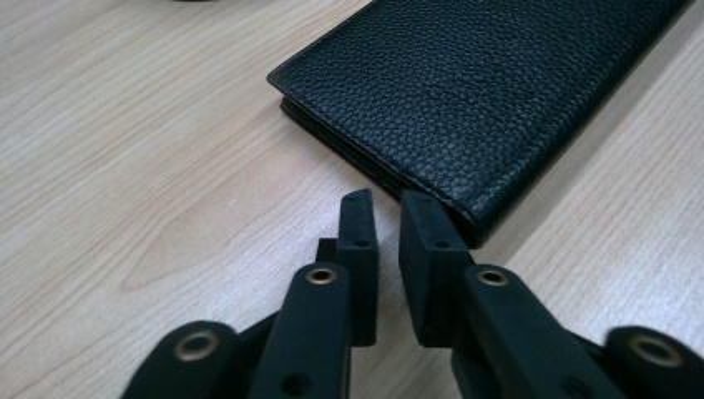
Input: What's the length of the vector from the point at column 573, row 65 to the point at column 620, row 15, in centimeters? No need to be exact. Leave out the unit.
Output: 3
Input: Need depth of the point at column 631, row 221 from the camera. (Unit: centimeters) No need to be exact. Leave out the unit.
Output: 11
Input: How far does the point at column 620, row 15 lie from the point of view of this shot, in centimeters? No need to be exact. Leave out the unit.
Output: 13
Input: need distance the point at column 45, row 374 to the point at column 233, row 303
(Unit: centimeters) No need to be exact. Leave out the unit.
Output: 6
Input: Has the point at column 45, row 374 got more than 20 centimetres of space between it and the camera? Reply YES or NO.
Output: NO
Input: So how far away from us is the point at column 233, row 303 in this picture, in centimeters? No need to be exact. Leave out the unit.
Output: 11
